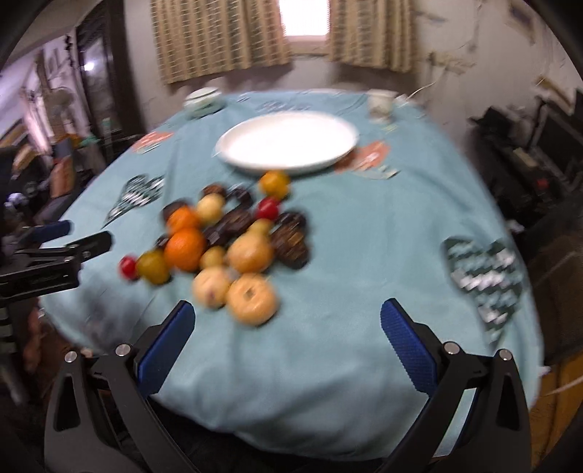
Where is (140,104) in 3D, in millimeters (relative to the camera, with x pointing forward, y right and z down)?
(1260, -1180, -1071)

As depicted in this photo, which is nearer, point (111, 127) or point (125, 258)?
point (125, 258)

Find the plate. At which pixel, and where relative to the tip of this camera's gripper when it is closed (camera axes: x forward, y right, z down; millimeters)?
[288,142], offset (282, -2, -224)

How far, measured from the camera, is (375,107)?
0.446 metres

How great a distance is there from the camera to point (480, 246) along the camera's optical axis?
0.206 metres

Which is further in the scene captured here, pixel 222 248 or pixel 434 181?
pixel 434 181

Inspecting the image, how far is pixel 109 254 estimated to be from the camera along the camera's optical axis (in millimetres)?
260

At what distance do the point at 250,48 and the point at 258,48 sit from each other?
4.0 cm

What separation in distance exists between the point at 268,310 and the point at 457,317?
184 mm

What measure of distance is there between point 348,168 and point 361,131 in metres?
0.170

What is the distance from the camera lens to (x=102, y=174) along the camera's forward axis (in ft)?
1.465

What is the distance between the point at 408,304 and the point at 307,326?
9.7cm

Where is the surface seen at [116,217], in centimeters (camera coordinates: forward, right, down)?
(31.6, -31.0, -3.7)

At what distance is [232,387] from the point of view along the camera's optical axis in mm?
145

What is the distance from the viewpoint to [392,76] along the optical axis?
2.871 feet

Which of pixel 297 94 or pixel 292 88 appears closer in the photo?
pixel 297 94

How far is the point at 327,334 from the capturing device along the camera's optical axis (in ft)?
0.571

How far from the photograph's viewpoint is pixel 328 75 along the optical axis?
3.211ft
